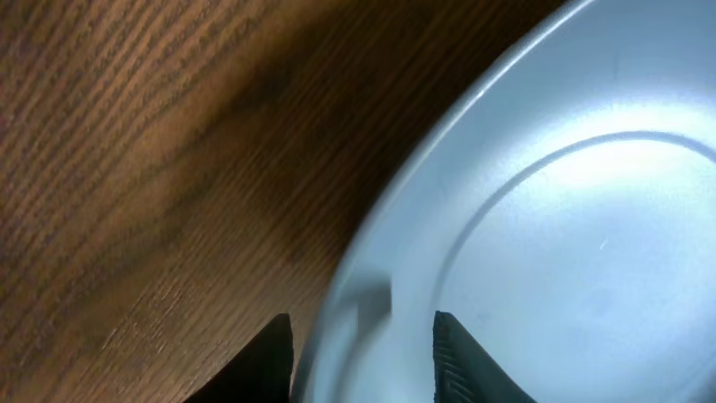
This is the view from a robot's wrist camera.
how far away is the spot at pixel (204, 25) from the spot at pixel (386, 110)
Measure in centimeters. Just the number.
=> 5.0
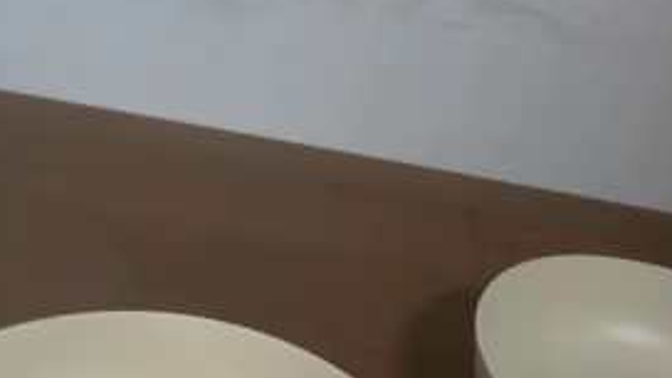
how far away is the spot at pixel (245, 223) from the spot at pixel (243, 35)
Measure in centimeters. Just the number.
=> 16.2
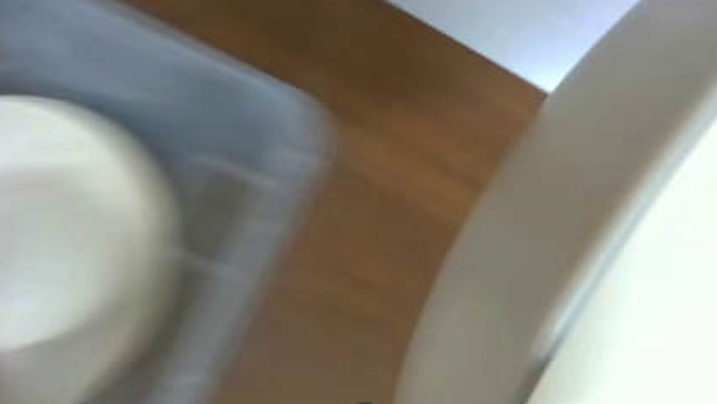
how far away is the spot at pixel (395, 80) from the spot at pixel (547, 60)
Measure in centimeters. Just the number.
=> 12.6
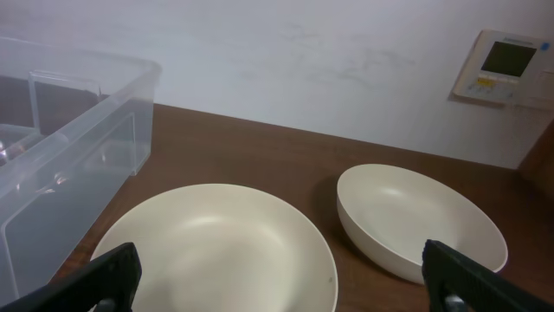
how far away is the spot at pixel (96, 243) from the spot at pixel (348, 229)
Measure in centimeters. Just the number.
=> 27.4
